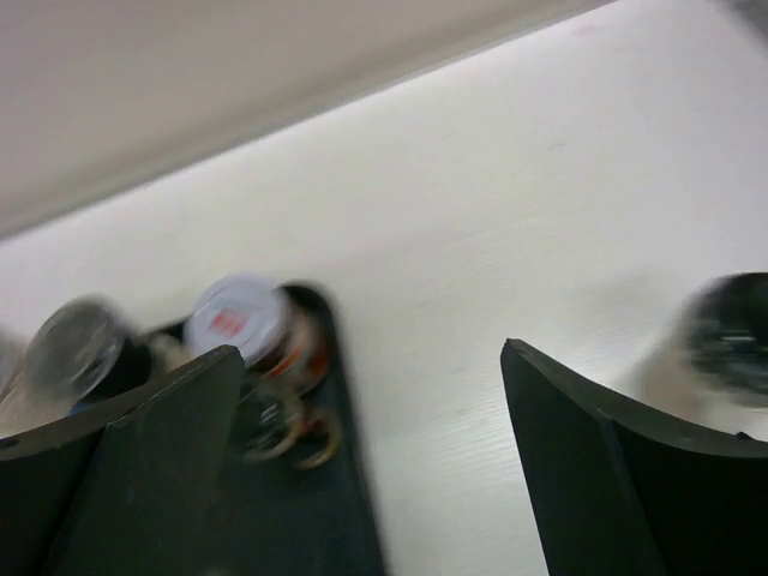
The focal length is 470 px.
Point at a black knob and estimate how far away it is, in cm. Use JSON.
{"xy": [732, 336], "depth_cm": 20.0}
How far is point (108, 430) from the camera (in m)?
0.08
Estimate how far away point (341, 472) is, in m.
0.33
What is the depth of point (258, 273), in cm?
41.7
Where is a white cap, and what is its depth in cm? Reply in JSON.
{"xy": [234, 318], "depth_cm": 28.8}
